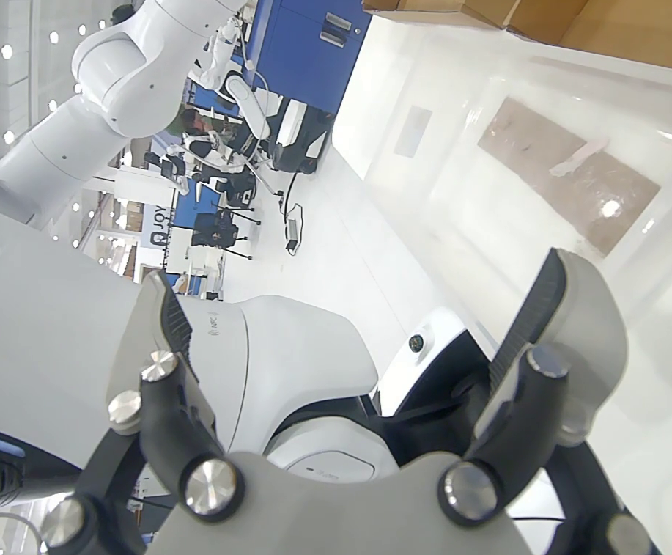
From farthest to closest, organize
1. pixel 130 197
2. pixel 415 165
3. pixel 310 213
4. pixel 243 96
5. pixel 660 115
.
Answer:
pixel 130 197 > pixel 310 213 > pixel 243 96 > pixel 415 165 > pixel 660 115

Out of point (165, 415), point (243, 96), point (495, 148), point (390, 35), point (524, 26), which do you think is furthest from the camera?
point (243, 96)

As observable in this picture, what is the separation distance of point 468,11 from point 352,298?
1602mm

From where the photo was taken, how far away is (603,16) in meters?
0.275

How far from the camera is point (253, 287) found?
3385 mm

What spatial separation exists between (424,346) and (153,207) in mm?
4353

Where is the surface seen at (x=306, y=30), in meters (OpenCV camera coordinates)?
(-0.099, -0.926, 1.225)

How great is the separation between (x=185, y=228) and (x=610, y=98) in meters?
3.882

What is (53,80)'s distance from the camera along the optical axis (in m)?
4.683

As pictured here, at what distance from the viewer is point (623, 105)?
0.860 ft

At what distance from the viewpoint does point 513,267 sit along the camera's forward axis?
0.343 meters

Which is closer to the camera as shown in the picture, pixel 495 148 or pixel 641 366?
pixel 641 366

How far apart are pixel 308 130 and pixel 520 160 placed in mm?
2190

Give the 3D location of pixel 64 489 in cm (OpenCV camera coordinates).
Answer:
(-25.4, 20.0, 32.2)

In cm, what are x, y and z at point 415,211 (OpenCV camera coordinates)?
(11.5, -9.1, 47.4)

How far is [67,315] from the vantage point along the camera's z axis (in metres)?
0.320

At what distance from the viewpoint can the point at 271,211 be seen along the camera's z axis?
3310 millimetres

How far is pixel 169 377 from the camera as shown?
3.17 inches

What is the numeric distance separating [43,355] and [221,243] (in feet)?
9.452

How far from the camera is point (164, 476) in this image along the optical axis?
6.7 centimetres

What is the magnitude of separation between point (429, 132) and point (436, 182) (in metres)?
0.066

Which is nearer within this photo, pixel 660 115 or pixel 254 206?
pixel 660 115

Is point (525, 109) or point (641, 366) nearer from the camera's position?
point (641, 366)
